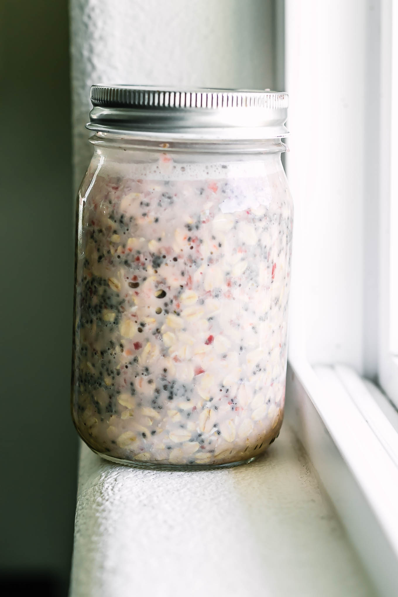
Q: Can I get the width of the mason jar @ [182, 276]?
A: 76 millimeters
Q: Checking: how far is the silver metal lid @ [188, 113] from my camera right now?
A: 322 millimeters
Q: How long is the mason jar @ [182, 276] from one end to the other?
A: 137 millimeters
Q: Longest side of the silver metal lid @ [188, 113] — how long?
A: 69 millimeters
